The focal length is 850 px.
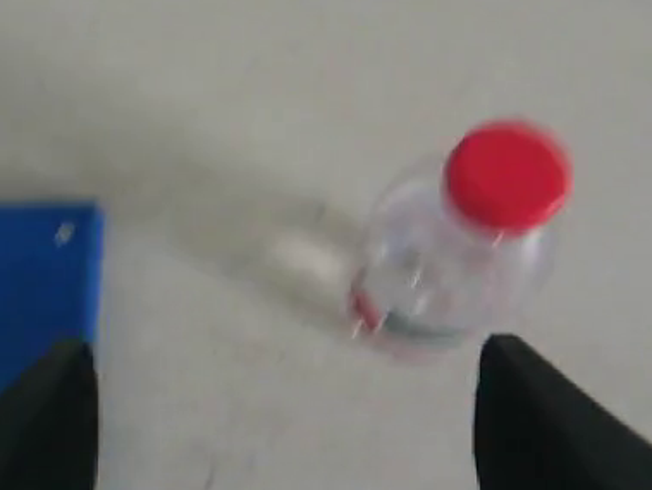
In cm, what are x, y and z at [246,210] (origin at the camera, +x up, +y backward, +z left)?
(1.9, -45.8, 4.3)

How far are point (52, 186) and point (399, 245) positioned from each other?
231 mm

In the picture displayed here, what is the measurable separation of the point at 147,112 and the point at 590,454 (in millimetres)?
418

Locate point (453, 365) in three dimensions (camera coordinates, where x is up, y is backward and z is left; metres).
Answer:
(-0.060, -0.437, -0.064)

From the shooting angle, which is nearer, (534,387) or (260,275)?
(534,387)

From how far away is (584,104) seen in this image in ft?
1.592

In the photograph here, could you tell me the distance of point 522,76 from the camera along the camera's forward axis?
1.607 feet

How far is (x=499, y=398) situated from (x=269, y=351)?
1.070ft

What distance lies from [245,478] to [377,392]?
7.6 cm

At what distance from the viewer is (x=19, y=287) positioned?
42.3 cm

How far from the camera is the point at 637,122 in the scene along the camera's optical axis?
482mm

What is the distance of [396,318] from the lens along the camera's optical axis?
13.60 inches

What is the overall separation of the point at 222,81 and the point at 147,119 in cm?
4.9

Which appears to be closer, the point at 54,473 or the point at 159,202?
the point at 54,473

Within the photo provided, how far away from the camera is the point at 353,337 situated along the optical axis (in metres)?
0.440

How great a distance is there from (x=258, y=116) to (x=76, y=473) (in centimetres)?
38.5

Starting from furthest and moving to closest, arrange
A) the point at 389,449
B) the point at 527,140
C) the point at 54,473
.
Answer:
the point at 389,449
the point at 527,140
the point at 54,473

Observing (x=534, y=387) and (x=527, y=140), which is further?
(x=527, y=140)

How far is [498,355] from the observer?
118 mm

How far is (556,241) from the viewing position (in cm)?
45.8

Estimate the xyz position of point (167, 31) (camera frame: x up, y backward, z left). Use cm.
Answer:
(12.7, -49.2, 9.4)

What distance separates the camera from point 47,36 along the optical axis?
48.8 cm

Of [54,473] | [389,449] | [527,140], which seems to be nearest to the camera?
[54,473]
